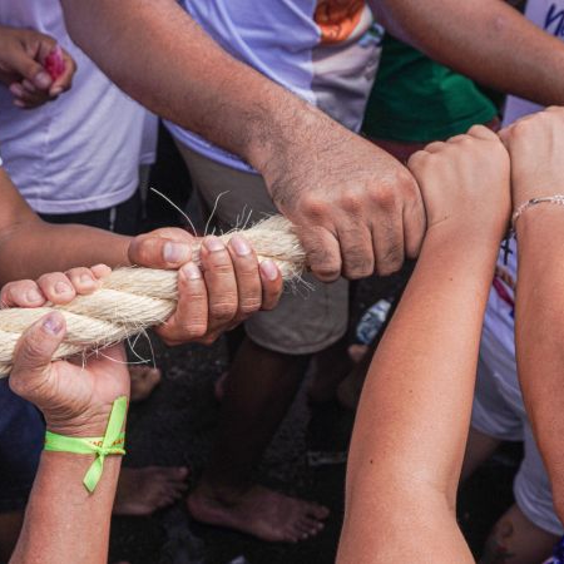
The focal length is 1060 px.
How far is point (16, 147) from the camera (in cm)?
133.2
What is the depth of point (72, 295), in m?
0.86
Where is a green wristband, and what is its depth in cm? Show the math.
Location: (94, 444)
Edges: (50, 451), (127, 412)
Span in the image = sqrt((127 - 50)**2 + (451 - 412)**2) = 86 px
Physical span ~ 6.8 cm
Distance from the camera = focal length * physical span / span in the image = 1060 * 6.8 / 86 = 83.8 cm
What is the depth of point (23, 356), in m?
0.81
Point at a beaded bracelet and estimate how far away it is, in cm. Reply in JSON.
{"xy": [560, 202], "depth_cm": 90.2}
